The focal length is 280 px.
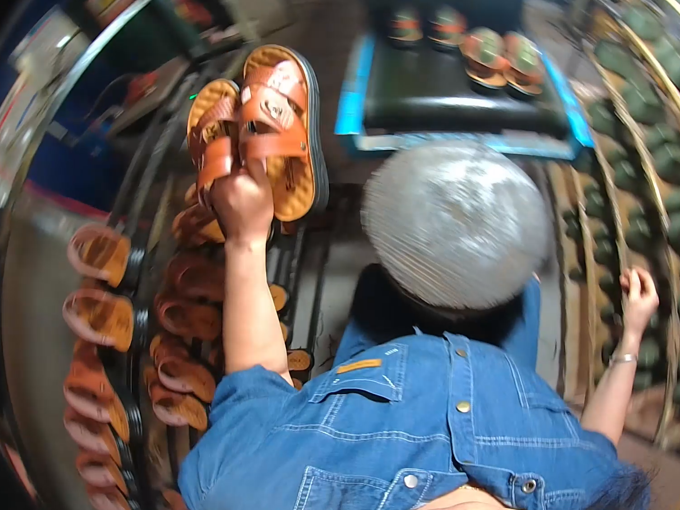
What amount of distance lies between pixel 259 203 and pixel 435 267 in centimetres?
30.7

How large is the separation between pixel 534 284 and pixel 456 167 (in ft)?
1.151

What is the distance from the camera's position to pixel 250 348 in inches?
13.90

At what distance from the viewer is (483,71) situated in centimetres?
49.9

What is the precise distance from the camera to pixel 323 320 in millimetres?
1202

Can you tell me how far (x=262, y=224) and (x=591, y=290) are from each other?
38.71 inches

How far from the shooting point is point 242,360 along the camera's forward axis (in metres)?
0.353

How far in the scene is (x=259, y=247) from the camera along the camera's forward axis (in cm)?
34.2

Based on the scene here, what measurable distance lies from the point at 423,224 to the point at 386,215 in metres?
0.072

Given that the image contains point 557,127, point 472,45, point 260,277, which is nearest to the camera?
point 260,277

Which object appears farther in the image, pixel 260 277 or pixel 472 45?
pixel 472 45

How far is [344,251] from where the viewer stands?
1.184 metres

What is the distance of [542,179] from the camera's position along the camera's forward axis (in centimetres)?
109.9

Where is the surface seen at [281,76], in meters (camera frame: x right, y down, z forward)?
(-0.084, -0.227, 0.300)

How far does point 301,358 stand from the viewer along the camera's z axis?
1.047 m

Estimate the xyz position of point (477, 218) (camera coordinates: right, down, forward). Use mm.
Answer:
(249, -66, 460)

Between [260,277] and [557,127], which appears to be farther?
[557,127]

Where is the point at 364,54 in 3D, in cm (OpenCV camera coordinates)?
(5.2, -57.1, 64.2)

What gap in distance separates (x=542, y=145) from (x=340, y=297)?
948 millimetres

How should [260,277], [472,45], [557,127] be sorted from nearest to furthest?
[260,277] → [557,127] → [472,45]

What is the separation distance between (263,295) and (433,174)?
389 millimetres

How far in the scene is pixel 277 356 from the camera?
0.378 m
